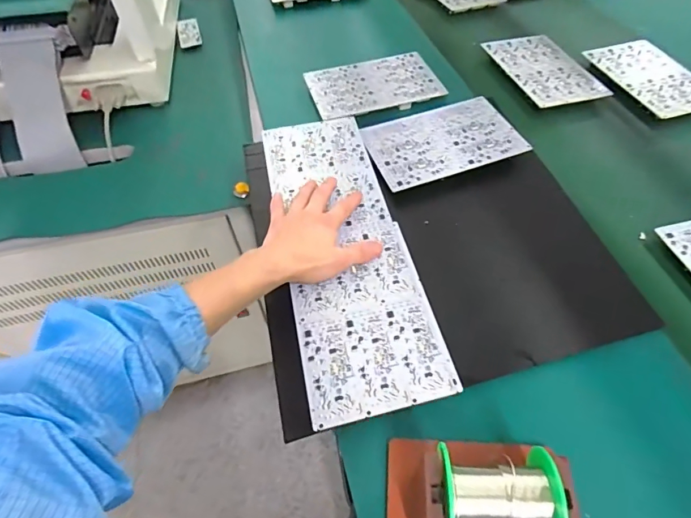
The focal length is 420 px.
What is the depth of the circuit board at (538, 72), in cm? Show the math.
Edge pixels: (480, 45), (612, 94)
True size ~ 24.4 cm
Size in pixels = sqrt((612 - 480)**2 + (94 - 45)**2) = 141 px
Distance = focal length * true size / size in pixels = 420 * 24.4 / 141 = 72.7 cm
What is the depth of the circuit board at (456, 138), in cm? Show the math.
Edge pixels: (375, 165), (511, 124)
True size ~ 20.2 cm
Size in pixels = sqrt((511 - 375)**2 + (165 - 124)**2) = 142 px
Distance = focal length * true size / size in pixels = 420 * 20.2 / 142 = 59.7 cm
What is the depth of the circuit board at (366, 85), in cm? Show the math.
Edge pixels: (312, 99), (435, 75)
True size ~ 21.0 cm
Size in pixels = sqrt((435 - 312)**2 + (99 - 75)**2) = 125 px
Distance = focal length * true size / size in pixels = 420 * 21.0 / 125 = 70.6 cm
